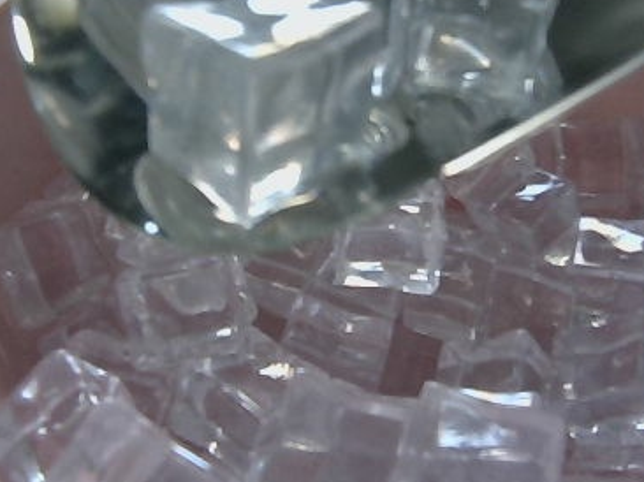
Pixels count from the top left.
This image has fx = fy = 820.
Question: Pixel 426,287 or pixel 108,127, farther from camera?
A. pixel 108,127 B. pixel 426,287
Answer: B.

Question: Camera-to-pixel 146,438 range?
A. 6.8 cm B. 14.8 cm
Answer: B.

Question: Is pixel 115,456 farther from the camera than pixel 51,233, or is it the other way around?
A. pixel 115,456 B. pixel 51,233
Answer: B.

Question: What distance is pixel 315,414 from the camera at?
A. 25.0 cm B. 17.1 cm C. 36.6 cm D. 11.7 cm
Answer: B.

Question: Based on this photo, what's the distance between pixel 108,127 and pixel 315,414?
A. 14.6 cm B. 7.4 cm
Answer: B.

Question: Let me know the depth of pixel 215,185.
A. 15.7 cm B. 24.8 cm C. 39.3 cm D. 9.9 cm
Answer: A.

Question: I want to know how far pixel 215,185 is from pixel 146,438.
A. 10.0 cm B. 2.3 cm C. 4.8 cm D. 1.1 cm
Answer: C.

